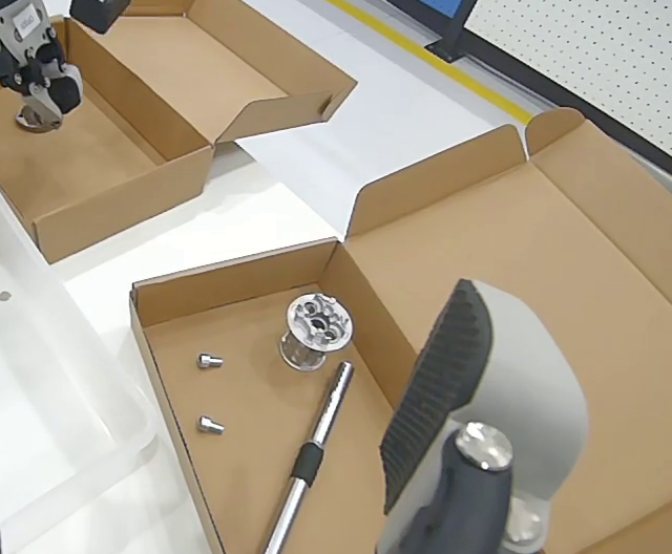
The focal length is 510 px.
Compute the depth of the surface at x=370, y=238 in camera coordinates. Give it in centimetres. Its depth is about 50.1 centimetres.
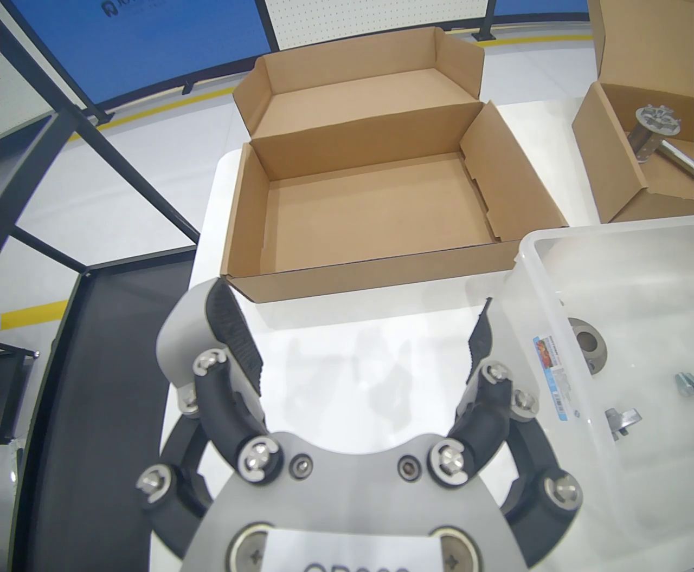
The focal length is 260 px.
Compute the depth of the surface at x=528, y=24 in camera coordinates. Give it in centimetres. Its depth is about 150.5 centimetres.
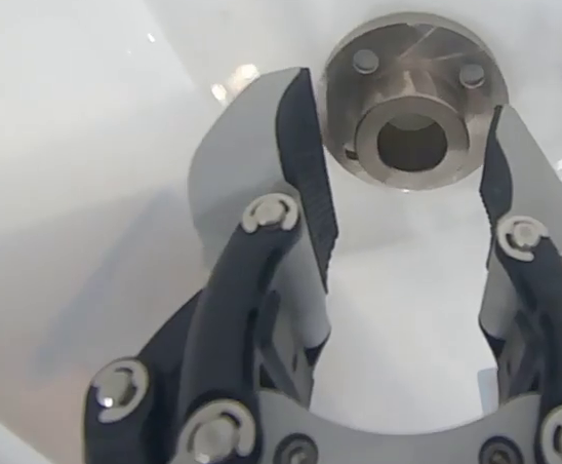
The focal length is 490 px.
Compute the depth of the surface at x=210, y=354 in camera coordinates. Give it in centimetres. Its depth is about 8.0 centimetres.
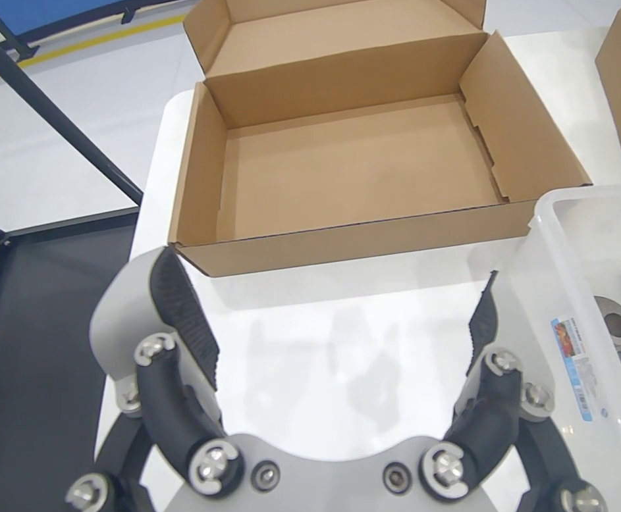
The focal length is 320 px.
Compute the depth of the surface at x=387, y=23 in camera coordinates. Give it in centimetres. Its depth is about 36.6 centimetres.
